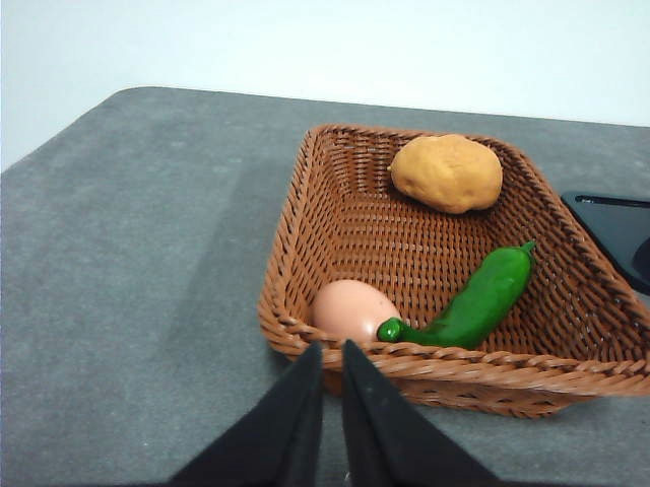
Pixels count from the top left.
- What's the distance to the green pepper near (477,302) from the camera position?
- 0.271 m
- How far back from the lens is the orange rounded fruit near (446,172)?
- 0.374 m
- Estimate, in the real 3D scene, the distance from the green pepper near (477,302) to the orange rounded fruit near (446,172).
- 0.138 m
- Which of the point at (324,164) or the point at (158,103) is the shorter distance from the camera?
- The point at (324,164)
